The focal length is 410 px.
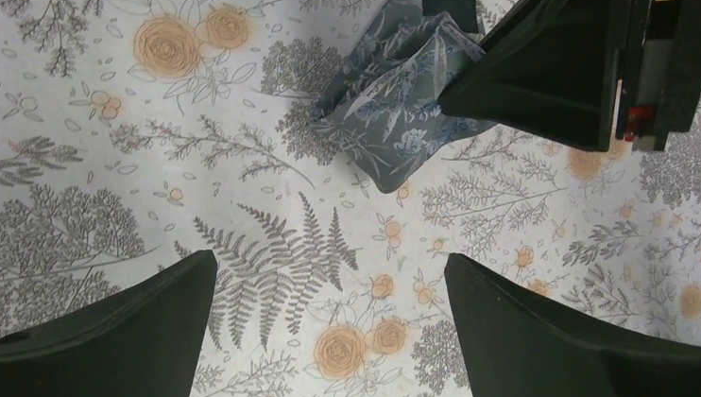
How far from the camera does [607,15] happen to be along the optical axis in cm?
14.1

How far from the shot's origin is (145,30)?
9.89 inches

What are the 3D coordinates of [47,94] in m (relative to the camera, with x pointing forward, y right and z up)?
(0.231, -0.177, 0.061)

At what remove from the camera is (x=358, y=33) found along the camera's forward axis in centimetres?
30.5

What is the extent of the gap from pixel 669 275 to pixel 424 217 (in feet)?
1.010

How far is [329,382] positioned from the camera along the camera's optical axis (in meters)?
0.292

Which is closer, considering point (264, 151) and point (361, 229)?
point (264, 151)

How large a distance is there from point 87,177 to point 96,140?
23 millimetres

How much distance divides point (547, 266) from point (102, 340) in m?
0.374

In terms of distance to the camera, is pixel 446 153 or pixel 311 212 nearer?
pixel 311 212

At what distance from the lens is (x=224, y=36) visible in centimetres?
26.9

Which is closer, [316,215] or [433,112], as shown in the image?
[433,112]

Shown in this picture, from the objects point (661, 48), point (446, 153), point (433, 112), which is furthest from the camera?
point (446, 153)

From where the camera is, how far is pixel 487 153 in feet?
1.139

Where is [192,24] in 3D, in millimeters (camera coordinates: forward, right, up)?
(261, -103, 113)

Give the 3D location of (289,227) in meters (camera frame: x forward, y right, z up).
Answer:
(0.283, -0.043, -0.020)

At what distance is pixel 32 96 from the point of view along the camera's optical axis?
228 mm

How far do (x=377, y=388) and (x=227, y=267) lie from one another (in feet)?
0.485

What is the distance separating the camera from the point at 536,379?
0.277 ft

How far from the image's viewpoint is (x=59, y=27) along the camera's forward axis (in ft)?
0.767

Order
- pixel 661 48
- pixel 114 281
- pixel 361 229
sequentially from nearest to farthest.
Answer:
pixel 661 48 < pixel 114 281 < pixel 361 229

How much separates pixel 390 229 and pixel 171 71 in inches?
7.37

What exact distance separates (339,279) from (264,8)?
197mm
